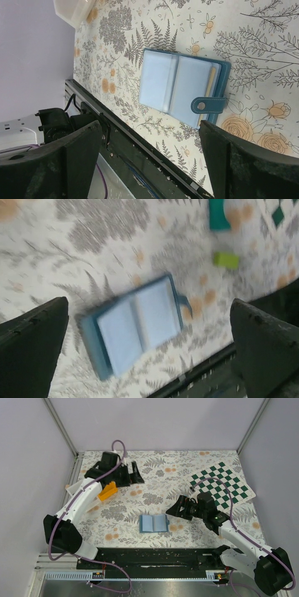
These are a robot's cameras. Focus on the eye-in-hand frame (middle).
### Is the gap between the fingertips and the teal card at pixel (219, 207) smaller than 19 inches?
yes

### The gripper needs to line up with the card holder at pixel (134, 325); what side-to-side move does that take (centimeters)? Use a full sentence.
Taken left-right from the claw, the card holder at pixel (134, 325) is located 2.1 centimeters to the left.

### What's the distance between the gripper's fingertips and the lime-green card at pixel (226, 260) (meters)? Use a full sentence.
Measured from the fingertips, the lime-green card at pixel (226, 260) is 0.349 meters away.

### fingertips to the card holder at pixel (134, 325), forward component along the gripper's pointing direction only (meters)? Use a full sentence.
The along-axis distance from the fingertips to the card holder at pixel (134, 325) works out to 0.105 meters.

